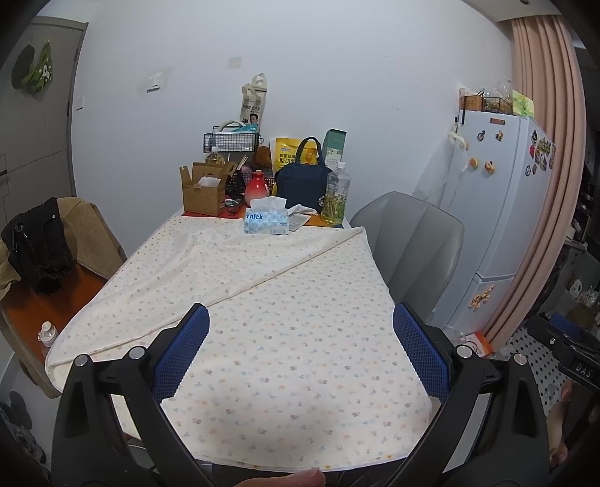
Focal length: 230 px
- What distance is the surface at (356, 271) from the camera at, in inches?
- 24 in.
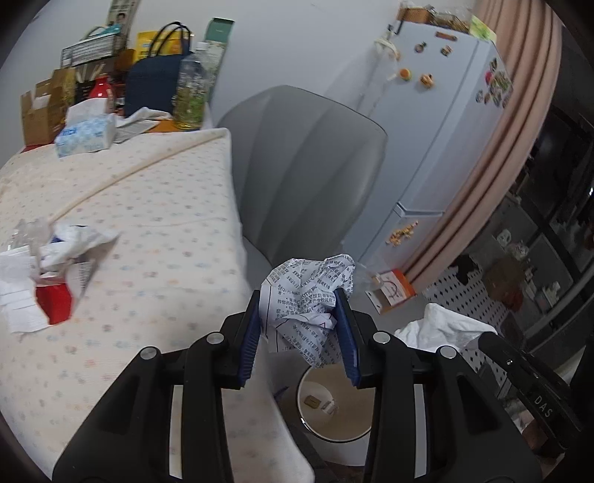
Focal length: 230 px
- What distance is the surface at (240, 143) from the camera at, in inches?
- 23 in.
